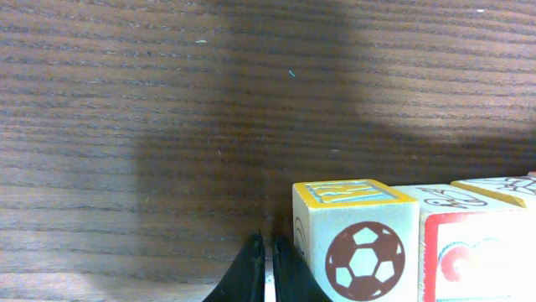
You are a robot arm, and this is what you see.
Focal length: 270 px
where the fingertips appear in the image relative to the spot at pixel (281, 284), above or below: Above.
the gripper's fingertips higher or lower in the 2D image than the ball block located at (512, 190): Lower.
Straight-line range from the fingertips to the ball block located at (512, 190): 8.3 cm.
